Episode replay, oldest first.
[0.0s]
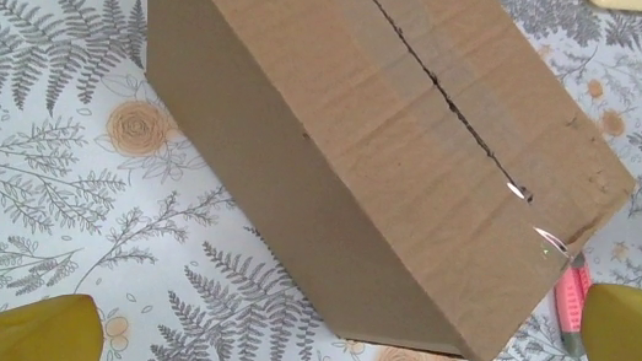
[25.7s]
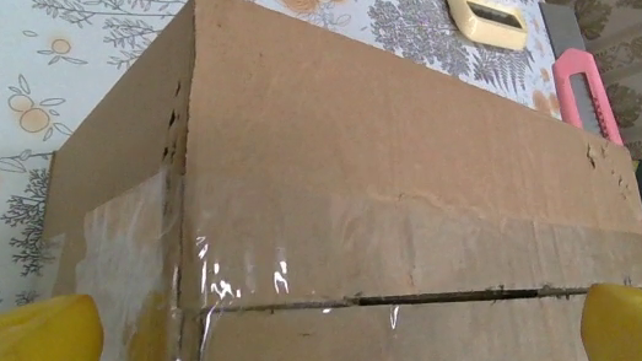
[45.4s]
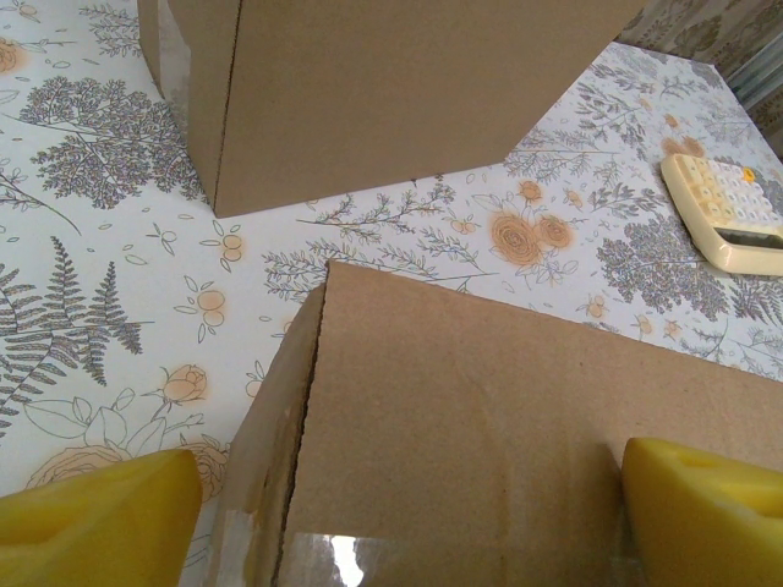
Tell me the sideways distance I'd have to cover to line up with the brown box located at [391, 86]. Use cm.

0.4 centimetres to the left

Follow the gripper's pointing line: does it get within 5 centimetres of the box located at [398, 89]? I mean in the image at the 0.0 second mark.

Yes

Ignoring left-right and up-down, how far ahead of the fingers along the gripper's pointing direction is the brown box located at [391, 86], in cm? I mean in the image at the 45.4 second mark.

17.7 centimetres

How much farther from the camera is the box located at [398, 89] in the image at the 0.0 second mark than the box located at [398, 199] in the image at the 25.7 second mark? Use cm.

8.8 centimetres

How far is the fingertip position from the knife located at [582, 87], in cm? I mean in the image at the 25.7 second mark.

25.4 centimetres

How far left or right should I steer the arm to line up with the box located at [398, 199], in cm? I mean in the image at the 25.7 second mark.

1.6 centimetres to the right

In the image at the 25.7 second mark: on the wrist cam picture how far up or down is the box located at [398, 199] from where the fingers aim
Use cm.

0.4 centimetres up

